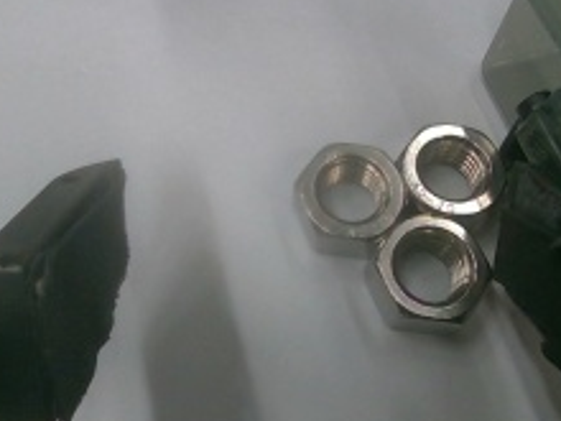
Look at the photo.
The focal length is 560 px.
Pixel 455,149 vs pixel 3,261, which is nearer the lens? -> pixel 3,261
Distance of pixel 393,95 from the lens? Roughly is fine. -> 5 in
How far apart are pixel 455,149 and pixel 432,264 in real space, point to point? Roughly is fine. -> 1 in
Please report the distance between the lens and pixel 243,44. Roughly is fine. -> 6 in
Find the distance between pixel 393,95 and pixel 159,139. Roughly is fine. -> 2 in
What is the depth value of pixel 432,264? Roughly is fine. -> 5 in
